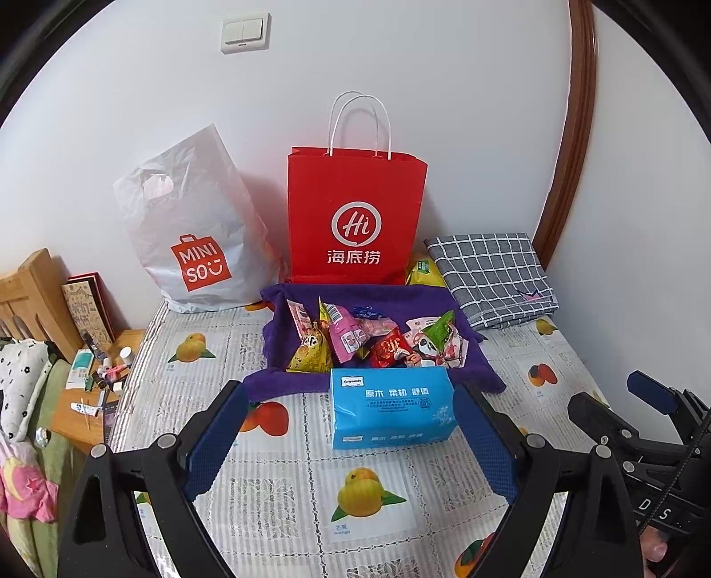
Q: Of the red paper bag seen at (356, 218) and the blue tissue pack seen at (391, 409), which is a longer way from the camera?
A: Comparing the blue tissue pack seen at (391, 409) and the red paper bag seen at (356, 218), the more distant object is the red paper bag.
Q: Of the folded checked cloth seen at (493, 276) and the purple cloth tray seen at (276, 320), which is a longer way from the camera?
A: Comparing the purple cloth tray seen at (276, 320) and the folded checked cloth seen at (493, 276), the more distant object is the folded checked cloth.
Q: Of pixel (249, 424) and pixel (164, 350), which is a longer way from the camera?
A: Comparing pixel (164, 350) and pixel (249, 424), the more distant object is pixel (164, 350).
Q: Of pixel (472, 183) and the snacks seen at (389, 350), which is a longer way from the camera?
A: Comparing the snacks seen at (389, 350) and pixel (472, 183), the more distant object is pixel (472, 183).
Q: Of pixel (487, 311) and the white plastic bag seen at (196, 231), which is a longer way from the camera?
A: Comparing the white plastic bag seen at (196, 231) and pixel (487, 311), the more distant object is pixel (487, 311).
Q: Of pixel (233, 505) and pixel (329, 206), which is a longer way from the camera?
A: Comparing pixel (329, 206) and pixel (233, 505), the more distant object is pixel (329, 206).
